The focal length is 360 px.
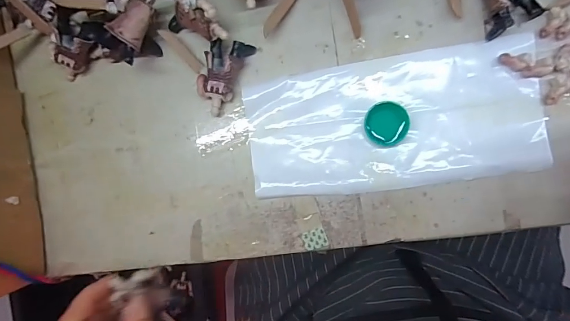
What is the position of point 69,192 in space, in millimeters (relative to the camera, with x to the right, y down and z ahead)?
(-191, 29, 321)

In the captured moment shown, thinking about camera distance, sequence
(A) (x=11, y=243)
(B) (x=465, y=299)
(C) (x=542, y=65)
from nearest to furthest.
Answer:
(C) (x=542, y=65) < (A) (x=11, y=243) < (B) (x=465, y=299)

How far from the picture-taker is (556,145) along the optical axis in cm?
25.6

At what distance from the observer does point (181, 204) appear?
0.306 meters

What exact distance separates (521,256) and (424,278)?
0.410 feet

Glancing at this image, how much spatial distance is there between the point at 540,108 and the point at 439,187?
0.289 feet

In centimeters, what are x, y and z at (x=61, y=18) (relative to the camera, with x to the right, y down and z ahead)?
(-17.2, -11.0, 27.9)

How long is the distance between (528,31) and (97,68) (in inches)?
13.39

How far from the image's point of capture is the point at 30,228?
30.7 centimetres

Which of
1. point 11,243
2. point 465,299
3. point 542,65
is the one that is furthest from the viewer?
point 465,299

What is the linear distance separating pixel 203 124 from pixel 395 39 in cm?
16.6

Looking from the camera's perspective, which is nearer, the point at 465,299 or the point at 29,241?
the point at 29,241

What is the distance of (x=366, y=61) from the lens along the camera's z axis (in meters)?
0.277

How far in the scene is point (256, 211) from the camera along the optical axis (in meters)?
0.296

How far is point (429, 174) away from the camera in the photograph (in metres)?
0.270

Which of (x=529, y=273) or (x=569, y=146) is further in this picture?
(x=529, y=273)

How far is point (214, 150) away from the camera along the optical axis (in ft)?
0.981

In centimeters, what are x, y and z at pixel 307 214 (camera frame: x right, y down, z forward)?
(1.8, 4.3, 28.8)

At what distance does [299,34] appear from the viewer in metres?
0.284

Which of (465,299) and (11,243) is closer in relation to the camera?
(11,243)

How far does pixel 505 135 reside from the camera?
261 mm

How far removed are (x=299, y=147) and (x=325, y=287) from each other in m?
0.213

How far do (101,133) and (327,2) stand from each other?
219 mm
